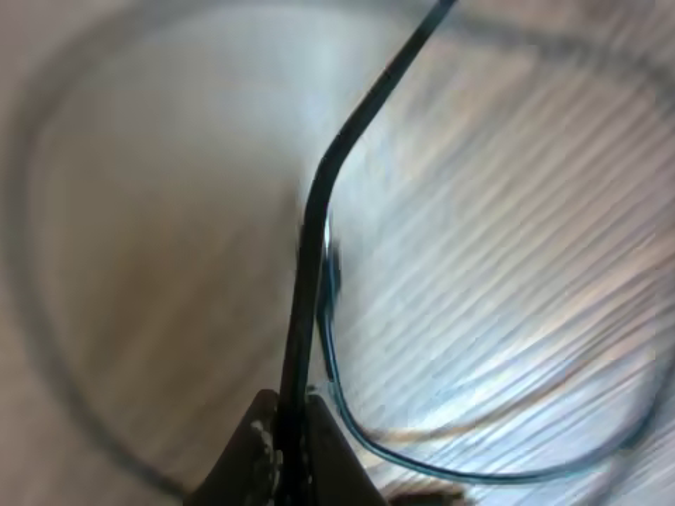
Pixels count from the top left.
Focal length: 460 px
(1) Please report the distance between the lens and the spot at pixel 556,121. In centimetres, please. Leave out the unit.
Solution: 20.1
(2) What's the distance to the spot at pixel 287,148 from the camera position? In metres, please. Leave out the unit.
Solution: 0.188
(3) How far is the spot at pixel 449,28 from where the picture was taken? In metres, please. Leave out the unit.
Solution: 0.188
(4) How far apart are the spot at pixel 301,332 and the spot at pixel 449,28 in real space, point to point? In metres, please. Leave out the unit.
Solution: 0.140
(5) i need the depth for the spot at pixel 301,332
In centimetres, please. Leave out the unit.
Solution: 20.0
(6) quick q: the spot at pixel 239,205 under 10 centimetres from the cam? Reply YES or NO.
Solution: NO
